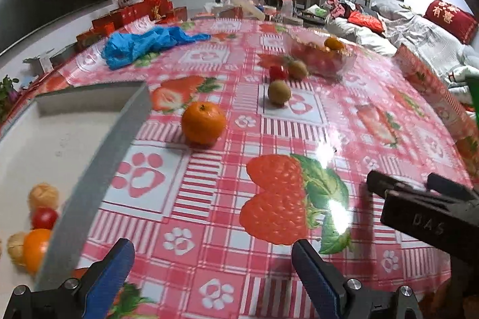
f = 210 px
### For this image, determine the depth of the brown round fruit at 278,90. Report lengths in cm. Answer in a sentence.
From the viewpoint of this photo, the brown round fruit at 278,90 is 19.0 cm away.

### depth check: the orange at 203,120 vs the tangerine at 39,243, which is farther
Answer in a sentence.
Of the orange at 203,120 and the tangerine at 39,243, the more distant from the viewpoint is the orange.

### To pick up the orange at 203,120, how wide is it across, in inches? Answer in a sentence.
To grasp the orange at 203,120, the gripper must open about 1.3 in.

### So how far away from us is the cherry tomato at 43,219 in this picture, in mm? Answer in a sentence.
The cherry tomato at 43,219 is at a depth of 112 mm.

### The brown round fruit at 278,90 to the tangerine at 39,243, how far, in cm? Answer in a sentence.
The 3D distance between the brown round fruit at 278,90 and the tangerine at 39,243 comes to 24.1 cm.

